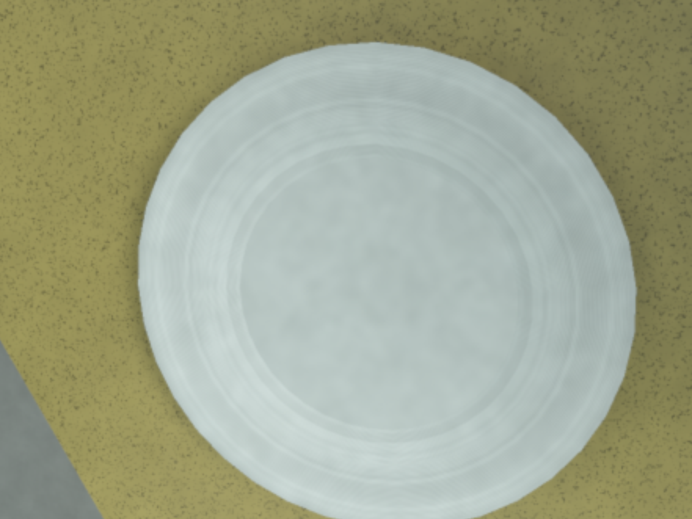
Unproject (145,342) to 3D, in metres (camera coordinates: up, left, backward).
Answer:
(-0.051, 0.122, -0.436)

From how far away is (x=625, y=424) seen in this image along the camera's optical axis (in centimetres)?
37.3

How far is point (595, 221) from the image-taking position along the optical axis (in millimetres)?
337

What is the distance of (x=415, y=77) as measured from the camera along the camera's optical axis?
34.2 centimetres

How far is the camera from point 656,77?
0.33 metres

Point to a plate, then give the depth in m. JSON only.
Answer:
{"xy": [386, 286], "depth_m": 0.383}

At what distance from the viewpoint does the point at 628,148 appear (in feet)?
1.11

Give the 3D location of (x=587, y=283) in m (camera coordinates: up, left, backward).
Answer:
(-0.012, -0.120, -0.347)

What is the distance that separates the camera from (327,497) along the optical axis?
1.360ft

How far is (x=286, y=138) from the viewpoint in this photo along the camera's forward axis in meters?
0.37

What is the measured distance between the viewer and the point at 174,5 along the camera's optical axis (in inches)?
14.86
